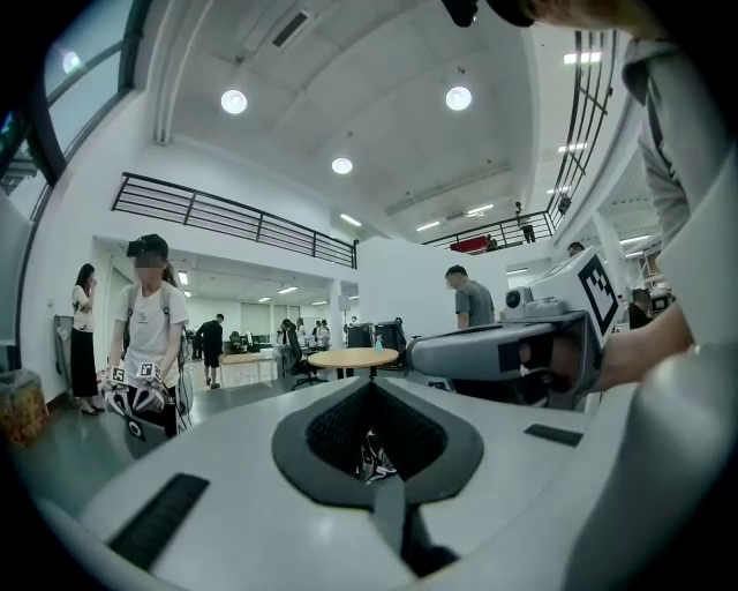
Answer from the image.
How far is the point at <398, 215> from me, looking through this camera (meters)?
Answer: The camera is 7.686 m from the point at <398, 215>.
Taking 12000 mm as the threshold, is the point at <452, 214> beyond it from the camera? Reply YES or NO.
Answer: NO
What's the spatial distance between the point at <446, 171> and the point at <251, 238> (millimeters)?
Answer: Approximately 6418 mm.
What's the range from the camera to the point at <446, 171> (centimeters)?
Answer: Somewhere near 513.0 cm.
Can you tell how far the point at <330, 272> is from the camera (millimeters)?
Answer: Approximately 4701 mm.
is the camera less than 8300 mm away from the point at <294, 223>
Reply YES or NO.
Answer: YES
